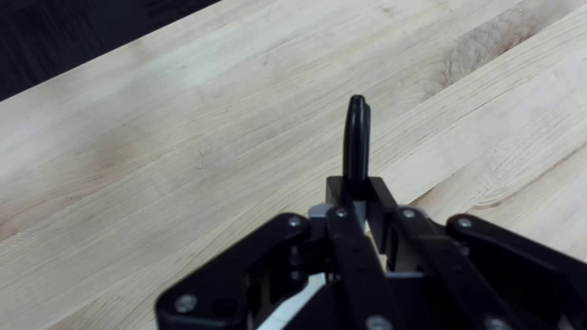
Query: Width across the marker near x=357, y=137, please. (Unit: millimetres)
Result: 12 mm
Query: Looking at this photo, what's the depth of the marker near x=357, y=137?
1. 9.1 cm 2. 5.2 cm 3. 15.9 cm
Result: 3.
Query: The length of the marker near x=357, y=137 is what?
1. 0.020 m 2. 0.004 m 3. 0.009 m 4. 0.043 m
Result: 4.
